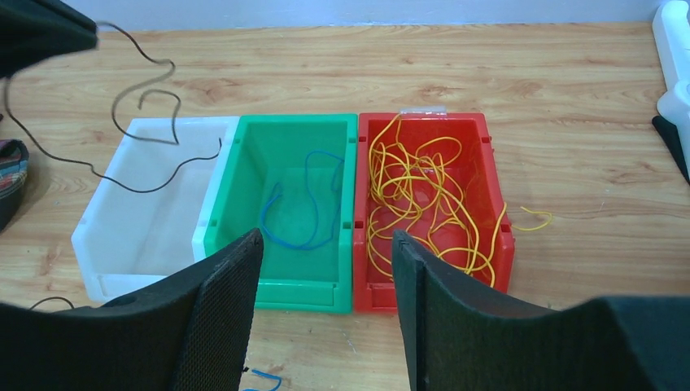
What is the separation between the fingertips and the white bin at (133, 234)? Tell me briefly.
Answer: The gap is 11.7 inches.
